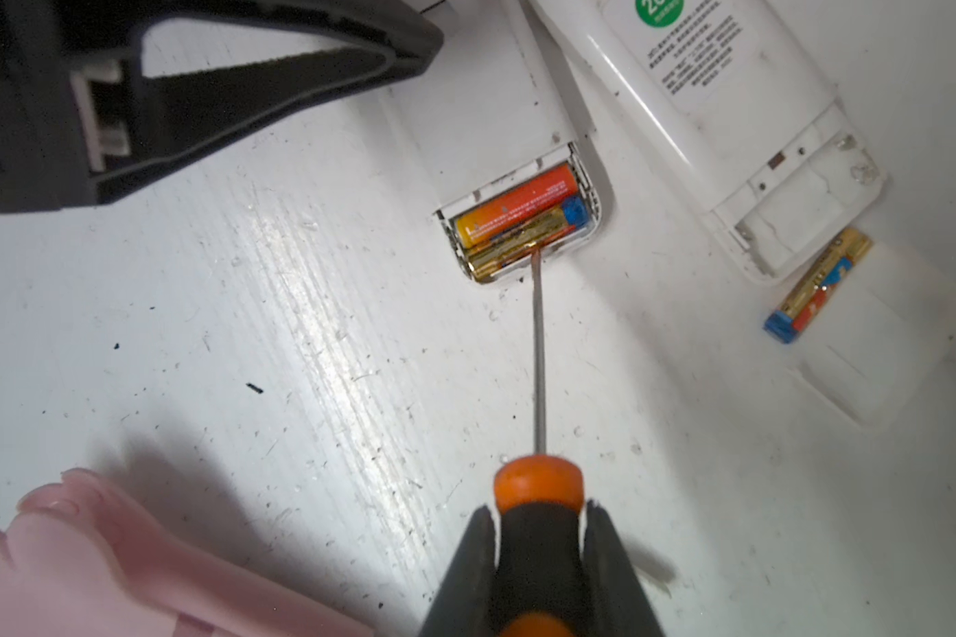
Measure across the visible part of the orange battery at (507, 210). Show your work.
Real size ~ 4.2 cm
Opposite edges: (458, 236), (574, 175)
Apparent size = sqrt((574 - 458)**2 + (236 - 175)**2) = 131 px
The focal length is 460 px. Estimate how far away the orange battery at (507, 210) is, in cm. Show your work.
Distance from the camera = focal length * real size / apparent size = 460 * 4.2 / 131 = 14.7 cm
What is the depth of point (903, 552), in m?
0.17
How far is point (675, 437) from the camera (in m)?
0.17
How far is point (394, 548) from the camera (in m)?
0.17
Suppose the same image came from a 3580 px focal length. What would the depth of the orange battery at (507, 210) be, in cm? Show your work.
Distance from the camera = focal length * real size / apparent size = 3580 * 4.2 / 131 = 114.8 cm
